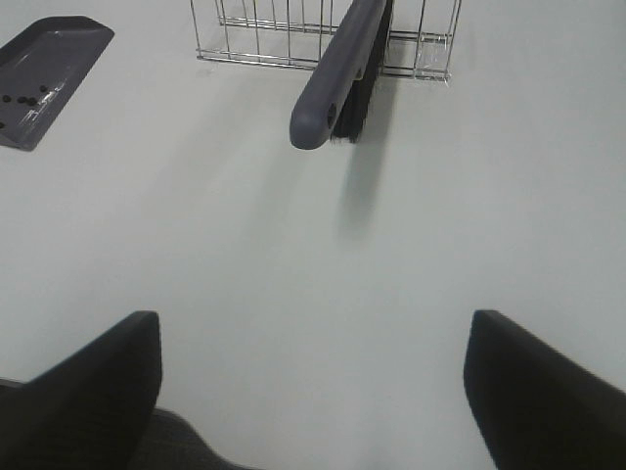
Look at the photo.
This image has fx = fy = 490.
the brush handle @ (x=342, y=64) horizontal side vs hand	Right.
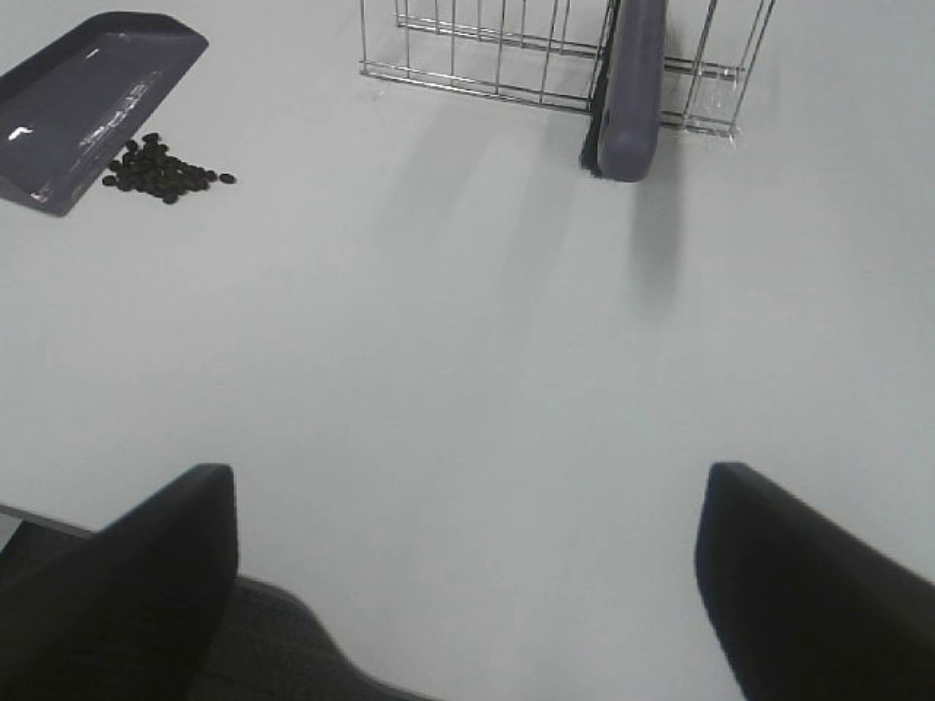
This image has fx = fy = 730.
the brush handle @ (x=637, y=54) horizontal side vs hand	Right.
